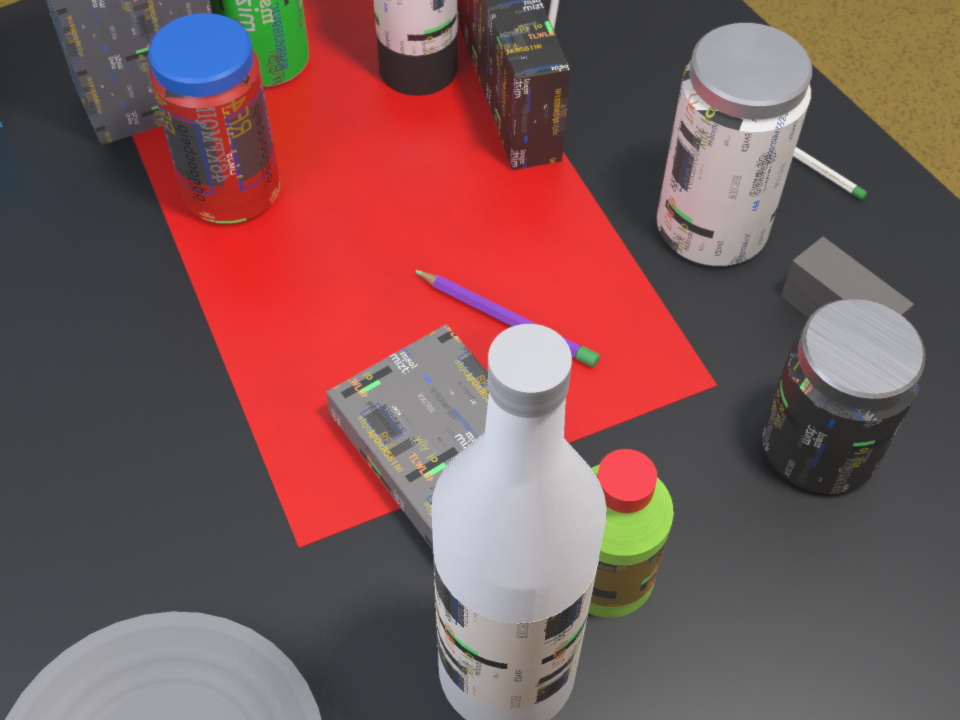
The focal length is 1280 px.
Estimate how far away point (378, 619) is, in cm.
72.1
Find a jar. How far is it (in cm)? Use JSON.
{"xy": [215, 117], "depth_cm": 79.6}
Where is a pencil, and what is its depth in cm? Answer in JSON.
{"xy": [830, 174], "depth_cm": 90.9}
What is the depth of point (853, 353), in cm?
69.6
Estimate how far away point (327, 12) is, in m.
1.009
